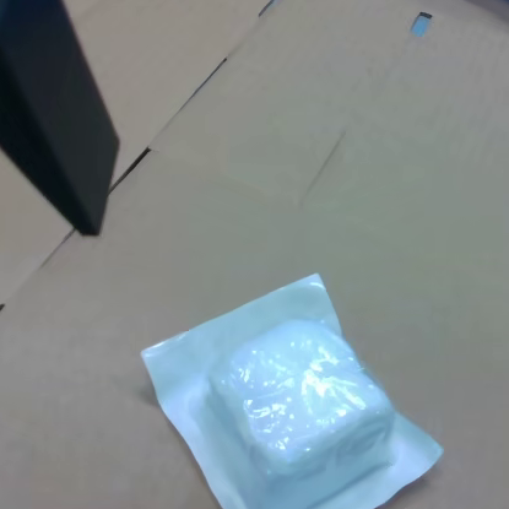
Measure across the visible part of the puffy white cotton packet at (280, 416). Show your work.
Physical size ~ 6.0 cm
Edges: (200, 465), (362, 367)
Apparent size = sqrt((362 - 200)**2 + (465 - 367)**2) = 189 px
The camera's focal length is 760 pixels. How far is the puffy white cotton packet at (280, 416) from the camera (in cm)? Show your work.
Depth = focal length * physical size / apparent size = 760 * 6.0 / 189 = 24.1 cm
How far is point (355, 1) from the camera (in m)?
0.460
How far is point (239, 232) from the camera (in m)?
0.317
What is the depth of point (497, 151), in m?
0.393
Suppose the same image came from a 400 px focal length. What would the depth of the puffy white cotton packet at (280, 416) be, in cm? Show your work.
Depth = focal length * physical size / apparent size = 400 * 6.0 / 189 = 12.7 cm
